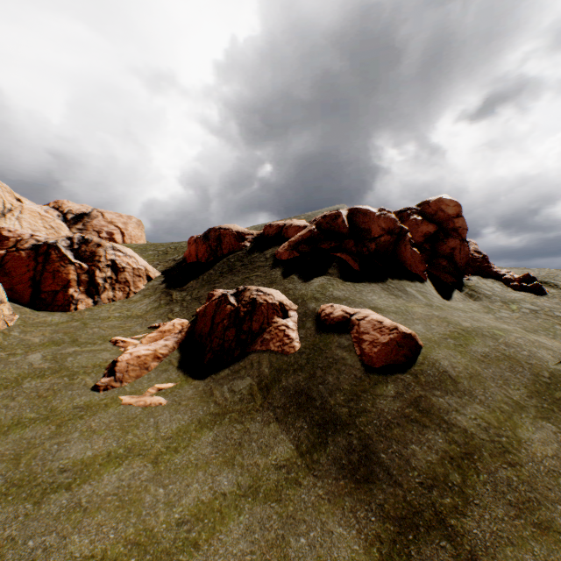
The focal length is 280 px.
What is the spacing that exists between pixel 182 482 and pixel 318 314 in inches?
361

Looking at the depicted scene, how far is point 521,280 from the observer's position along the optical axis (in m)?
25.8

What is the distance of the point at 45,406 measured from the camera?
11.3 meters

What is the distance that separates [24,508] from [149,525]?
354 cm

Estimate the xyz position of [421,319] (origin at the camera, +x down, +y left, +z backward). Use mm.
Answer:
(2041, -7363, -14680)

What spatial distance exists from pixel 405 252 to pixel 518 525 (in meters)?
17.0

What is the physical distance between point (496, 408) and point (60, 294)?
85.0 feet

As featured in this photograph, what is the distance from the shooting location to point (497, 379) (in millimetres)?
10992

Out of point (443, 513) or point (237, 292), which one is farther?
point (237, 292)

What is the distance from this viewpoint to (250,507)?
7895 mm

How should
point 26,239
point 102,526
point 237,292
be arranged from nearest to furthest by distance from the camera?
point 102,526
point 237,292
point 26,239

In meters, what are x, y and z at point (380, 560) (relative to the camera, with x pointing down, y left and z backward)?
(6.62, -2.37, -6.63)

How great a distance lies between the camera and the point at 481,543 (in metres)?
6.61

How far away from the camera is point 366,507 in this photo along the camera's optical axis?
298 inches

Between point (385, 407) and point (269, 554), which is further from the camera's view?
point (385, 407)

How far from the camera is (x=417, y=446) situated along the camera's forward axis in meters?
8.63

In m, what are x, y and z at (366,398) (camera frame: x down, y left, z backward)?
(4.30, -3.15, -10.24)

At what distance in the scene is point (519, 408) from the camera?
390 inches

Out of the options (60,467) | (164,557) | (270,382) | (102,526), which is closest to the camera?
(164,557)

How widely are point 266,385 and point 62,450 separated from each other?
7.32m

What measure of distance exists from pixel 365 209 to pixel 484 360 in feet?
44.8

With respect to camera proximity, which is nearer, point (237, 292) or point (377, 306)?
point (377, 306)

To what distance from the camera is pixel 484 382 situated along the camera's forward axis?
35.1 feet
